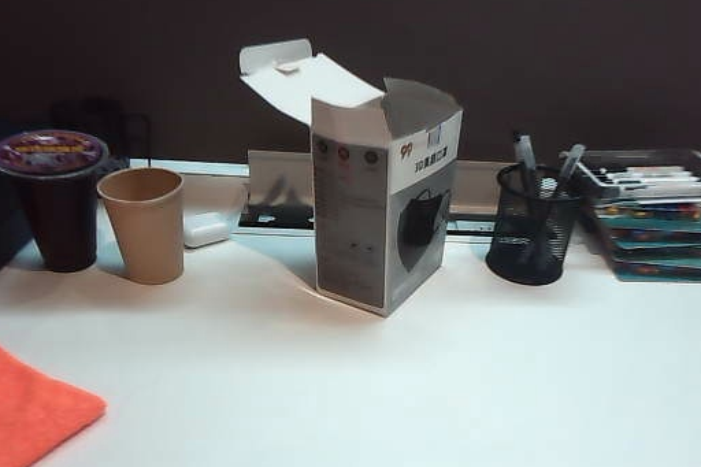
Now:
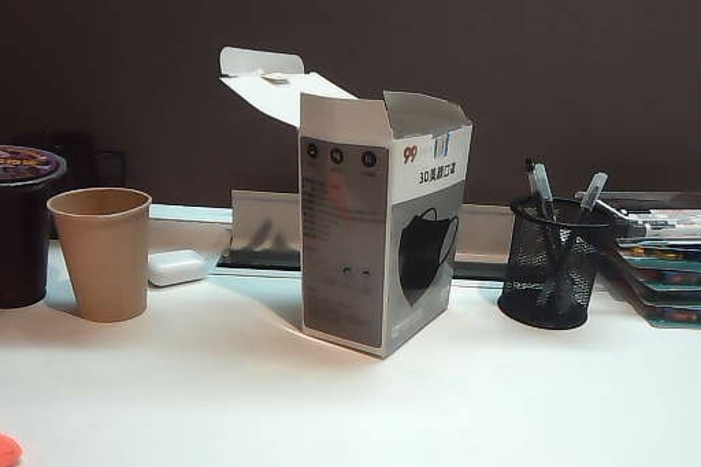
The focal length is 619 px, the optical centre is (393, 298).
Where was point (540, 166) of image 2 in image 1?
[525, 137]
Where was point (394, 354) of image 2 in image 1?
[396, 311]
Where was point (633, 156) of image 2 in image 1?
[617, 113]
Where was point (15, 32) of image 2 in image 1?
[41, 5]
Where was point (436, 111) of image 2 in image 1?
[430, 101]
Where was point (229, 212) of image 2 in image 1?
[246, 168]
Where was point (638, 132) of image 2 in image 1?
[623, 90]
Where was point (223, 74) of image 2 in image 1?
[243, 73]
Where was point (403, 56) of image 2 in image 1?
[403, 23]
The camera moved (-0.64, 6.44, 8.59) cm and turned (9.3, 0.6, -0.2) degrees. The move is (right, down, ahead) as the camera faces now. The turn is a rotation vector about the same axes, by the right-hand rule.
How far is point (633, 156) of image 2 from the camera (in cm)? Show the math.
Match in image 1: (617, 113)
Lens distortion: small
Corrected for the turn = (617, 113) rotated by (-9.3, -0.6, 0.2) degrees = (603, 219)
Shift in y = 219 - 156 = 63 px
Pixels from centre = 219 - 298 = -79 px
Depth = (focal length * move down - pixels from centre * move ahead) / shift = (619 * 6.44 - (-79) * 8.59) / 63 = (3986.36 - (-678.61)) / 63 = 4664.97 / 63 = 74.0 cm
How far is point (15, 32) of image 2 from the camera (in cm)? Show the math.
Match in image 1: (41, 5)
Lens distortion: small
Corrected for the turn = (41, 5) rotated by (-9.3, -0.6, 0.2) degrees = (55, 118)
Shift in y = 118 - 32 = 86 px
Pixels from centre = 118 - 298 = -180 px
Depth = (focal length * move down - pixels from centre * move ahead) / shift = (619 * 6.44 - (-180) * 8.59) / 86 = (3986.36 - (-1546.2)) / 86 = 5532.56 / 86 = 64.3 cm
